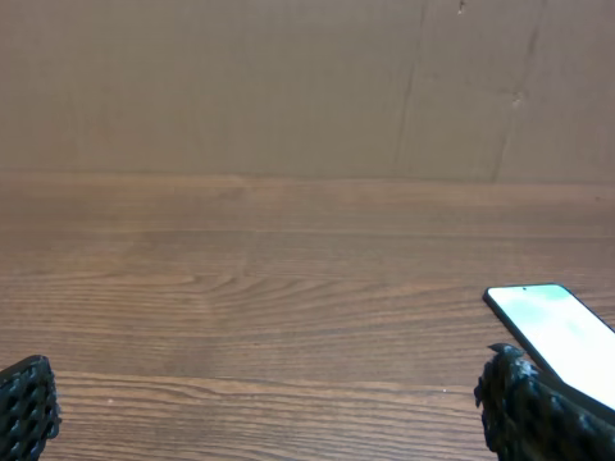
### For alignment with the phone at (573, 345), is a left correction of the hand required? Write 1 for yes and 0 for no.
0

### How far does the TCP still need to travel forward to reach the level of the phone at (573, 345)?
17.5cm

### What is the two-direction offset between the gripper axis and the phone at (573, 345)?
24.2cm to the right, 14.5cm down

